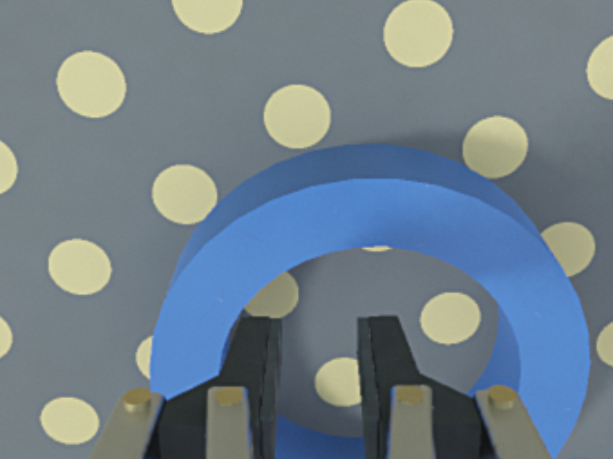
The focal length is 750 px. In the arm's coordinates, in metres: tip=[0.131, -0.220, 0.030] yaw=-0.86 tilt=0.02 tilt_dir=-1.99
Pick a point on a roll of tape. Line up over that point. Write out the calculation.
Roll of tape: pixel (375, 214)
Where the gripper would land: (317, 230)
Error right in the picture ≈ 0.014 m
Error up in the picture ≈ 0.016 m
Picture right, in the arm's axes = (cos(yaw), sin(yaw)) = (cos(-0.86), sin(-0.86)) = (0.652, -0.758)
Picture up, in the arm's axes = (-sin(yaw), cos(yaw)) = (0.758, 0.652)
Move = error right × picture right + error up × picture up = 0.014 × (0.652, -0.758) + 0.016 × (0.758, 0.652) = (0.021, 0.000) m
New position = tip + move = (0.131, -0.220) + (0.021, 0.000) = (0.152, -0.220) m
Distance to move = √(0.021² + 0.000²) = 0.021 m
Lined up before the move (within 0.02 m)? 0.021 ≥ 0.02, so no
